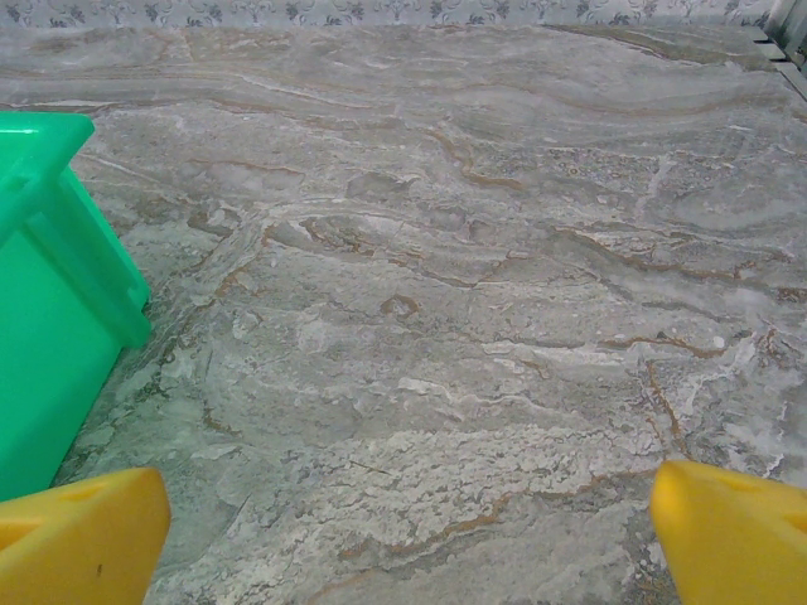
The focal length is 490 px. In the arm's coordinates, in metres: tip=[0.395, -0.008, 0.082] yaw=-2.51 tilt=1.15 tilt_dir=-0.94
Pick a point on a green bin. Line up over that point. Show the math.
Green bin: pixel (73, 293)
Going straight down, the gripper lands at: (415, 569)
Gap right in the image ≈ -0.108 m
Gap up in the image ≈ 0.073 m
Image right, in the arm's axes = (cos(yaw), sin(yaw)) = (cos(-2.51), sin(-2.51)) = (-0.807, -0.590)
Image up, in the arm's axes = (-sin(yaw), cos(yaw)) = (0.590, -0.807)
Move = gap right × image right + gap up × image up = -0.108 × (-0.807, -0.590) + 0.073 × (0.590, -0.807) = (0.130, 0.005) m
Target = tip + move = (0.395, -0.008) + (0.130, 0.005) = (0.525, -0.003) m
Length of the move = √(0.130² + 0.005²) = 0.130 m
Lined up before moving (within 0.02 m)? 0.130 ≥ 0.02, so no
